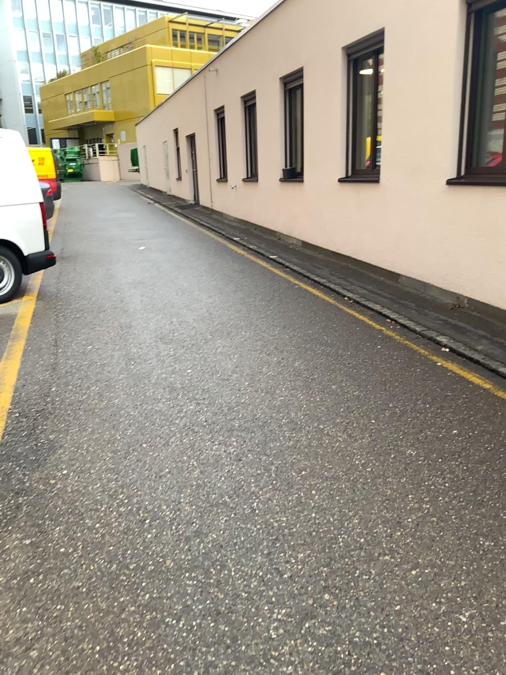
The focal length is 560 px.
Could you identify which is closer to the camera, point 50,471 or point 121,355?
point 50,471

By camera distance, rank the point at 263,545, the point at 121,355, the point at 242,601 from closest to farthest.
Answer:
the point at 242,601, the point at 263,545, the point at 121,355

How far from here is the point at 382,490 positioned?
270 cm

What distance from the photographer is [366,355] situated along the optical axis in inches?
179

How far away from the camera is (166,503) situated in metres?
2.60

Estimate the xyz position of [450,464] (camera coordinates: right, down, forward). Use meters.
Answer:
(1.04, 0.70, 2.94)

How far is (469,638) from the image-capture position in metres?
1.87

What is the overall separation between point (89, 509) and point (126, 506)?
16 cm

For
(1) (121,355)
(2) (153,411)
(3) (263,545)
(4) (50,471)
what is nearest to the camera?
(3) (263,545)

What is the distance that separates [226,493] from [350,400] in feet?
4.38

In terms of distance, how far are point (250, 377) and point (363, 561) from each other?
6.73 ft

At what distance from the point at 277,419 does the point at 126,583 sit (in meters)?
1.56

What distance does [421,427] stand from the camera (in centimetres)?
336

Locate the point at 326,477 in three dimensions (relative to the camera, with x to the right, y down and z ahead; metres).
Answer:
(0.38, 0.74, 2.82)

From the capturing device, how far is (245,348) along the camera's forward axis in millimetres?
4715

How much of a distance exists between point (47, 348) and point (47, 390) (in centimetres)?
89

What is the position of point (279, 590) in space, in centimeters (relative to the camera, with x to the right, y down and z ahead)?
(10, 96, 207)

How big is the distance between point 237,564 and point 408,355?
2773mm

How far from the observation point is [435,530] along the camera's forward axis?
240 centimetres

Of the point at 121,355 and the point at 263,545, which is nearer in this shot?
the point at 263,545

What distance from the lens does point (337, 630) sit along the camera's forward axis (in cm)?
190

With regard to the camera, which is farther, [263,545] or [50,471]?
[50,471]

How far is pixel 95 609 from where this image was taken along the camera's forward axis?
1979mm
